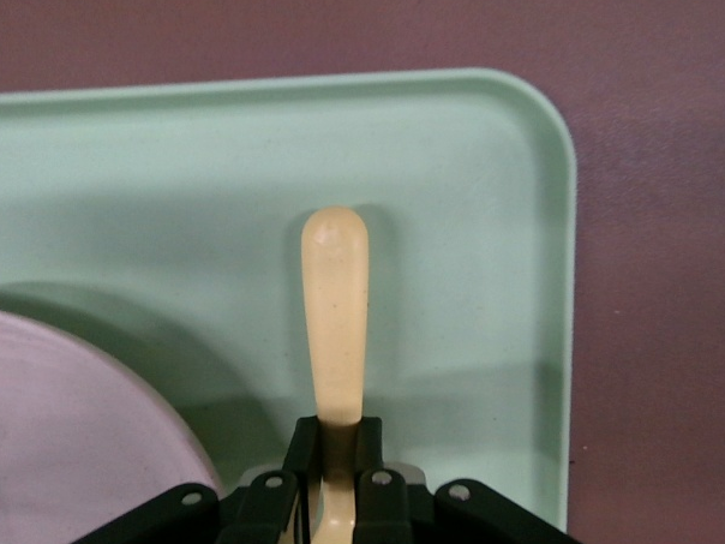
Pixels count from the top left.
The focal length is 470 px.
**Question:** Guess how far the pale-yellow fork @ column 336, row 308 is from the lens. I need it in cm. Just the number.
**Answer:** 14.2

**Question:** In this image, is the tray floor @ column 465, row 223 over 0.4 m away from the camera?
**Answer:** no

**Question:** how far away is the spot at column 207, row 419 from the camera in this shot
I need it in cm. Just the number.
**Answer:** 17.8

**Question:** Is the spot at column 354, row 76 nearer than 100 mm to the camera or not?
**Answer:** no

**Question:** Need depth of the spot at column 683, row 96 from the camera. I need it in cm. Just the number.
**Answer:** 15.7

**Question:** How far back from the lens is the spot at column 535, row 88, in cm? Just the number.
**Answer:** 15.8

